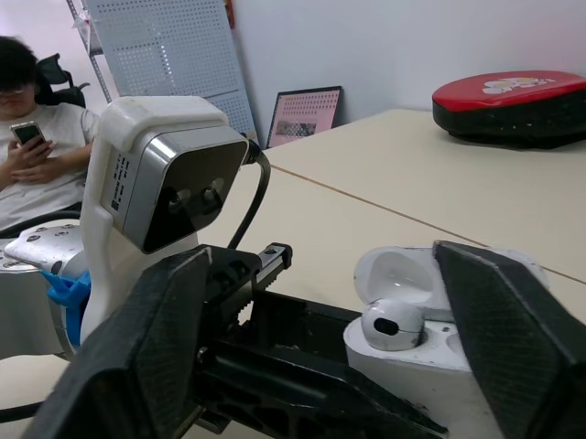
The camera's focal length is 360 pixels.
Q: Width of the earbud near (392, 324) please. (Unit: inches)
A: 0.6 inches.
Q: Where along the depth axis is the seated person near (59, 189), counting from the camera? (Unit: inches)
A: 40.0 inches.
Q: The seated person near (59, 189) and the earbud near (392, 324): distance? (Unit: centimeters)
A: 116.8 centimeters.
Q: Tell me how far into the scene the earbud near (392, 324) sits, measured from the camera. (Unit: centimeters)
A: 9.2 centimeters.
